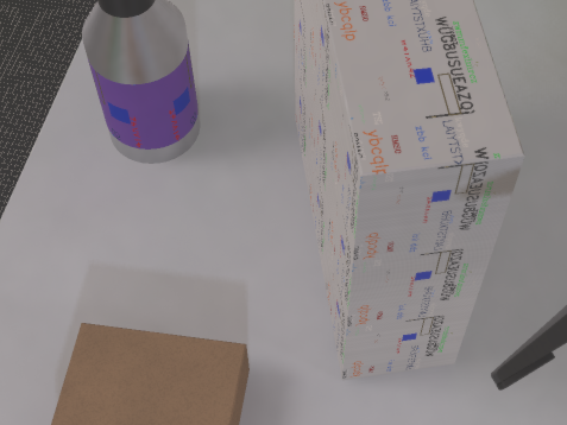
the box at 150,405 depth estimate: 0.470 m
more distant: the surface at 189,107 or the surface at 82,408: the surface at 189,107
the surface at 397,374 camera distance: 0.513 m
